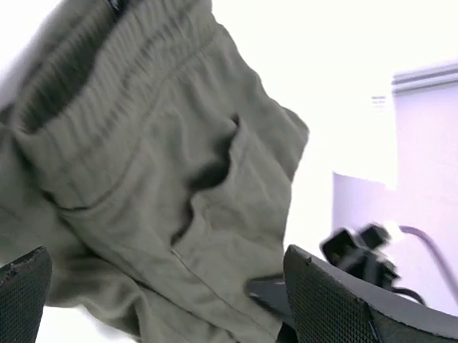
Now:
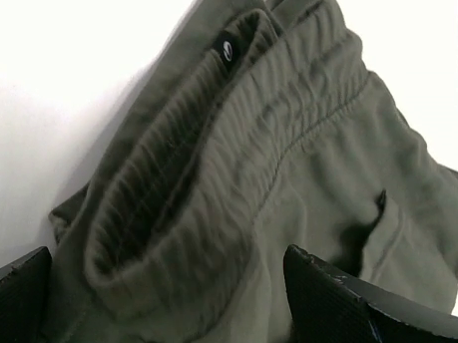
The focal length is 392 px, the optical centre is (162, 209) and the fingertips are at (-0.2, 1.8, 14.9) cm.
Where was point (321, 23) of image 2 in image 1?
out of view
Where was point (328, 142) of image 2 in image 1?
[196, 73]
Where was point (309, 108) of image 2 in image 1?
[180, 45]
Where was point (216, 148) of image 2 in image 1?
[107, 57]
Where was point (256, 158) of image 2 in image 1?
[141, 75]
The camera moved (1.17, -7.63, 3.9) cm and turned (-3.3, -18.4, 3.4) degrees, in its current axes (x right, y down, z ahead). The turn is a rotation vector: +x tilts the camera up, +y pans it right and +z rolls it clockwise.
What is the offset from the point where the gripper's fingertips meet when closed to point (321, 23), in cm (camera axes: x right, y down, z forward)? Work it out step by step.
Same point in image 1: out of view, so can't triangulate
Estimated depth ≈ 21.4 cm
Right of the camera ≈ 8.9 cm
Down from the camera ≈ -10.4 cm
Offset = (right, down, depth) - fingertips = (8.9, -10.4, 21.4) - (-0.2, 1.8, 14.9) = (9.1, -12.2, 6.5) cm
Would the fingertips close on that exact spot? no
